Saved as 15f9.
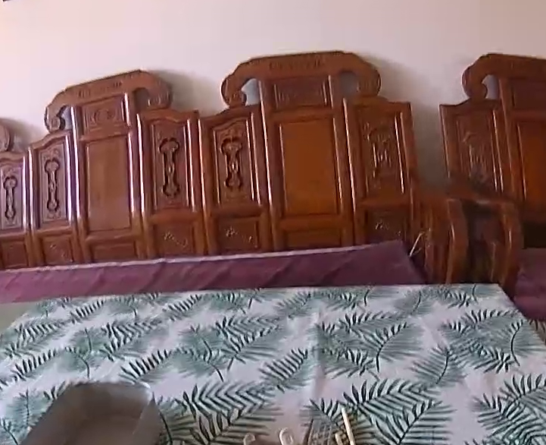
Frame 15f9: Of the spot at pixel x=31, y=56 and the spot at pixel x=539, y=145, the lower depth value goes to the spot at pixel x=539, y=145.
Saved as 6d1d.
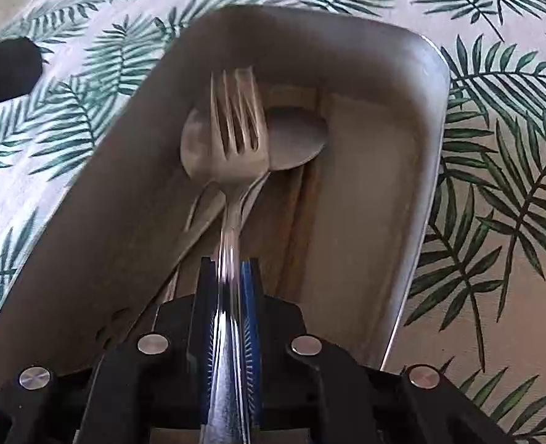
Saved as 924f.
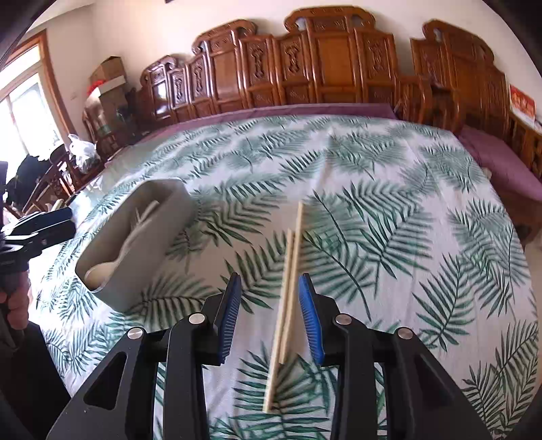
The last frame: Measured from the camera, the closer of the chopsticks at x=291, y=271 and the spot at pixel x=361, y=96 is the chopsticks at x=291, y=271.
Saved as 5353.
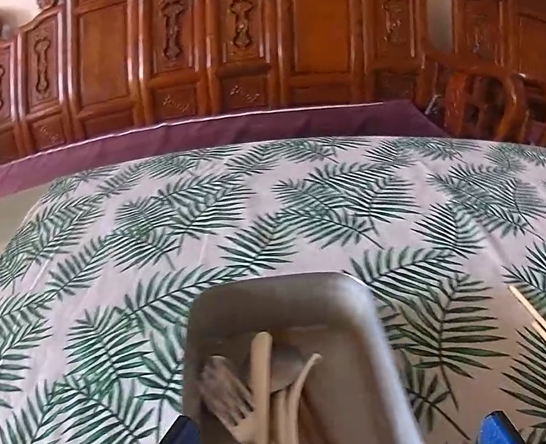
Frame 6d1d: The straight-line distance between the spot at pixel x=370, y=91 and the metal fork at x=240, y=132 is 0.08 meters.
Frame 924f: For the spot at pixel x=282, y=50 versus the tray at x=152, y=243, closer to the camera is the tray at x=152, y=243.
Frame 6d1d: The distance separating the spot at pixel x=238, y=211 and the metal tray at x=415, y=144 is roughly 0.10 meters.
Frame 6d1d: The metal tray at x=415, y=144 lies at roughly 0.18 meters from the camera.
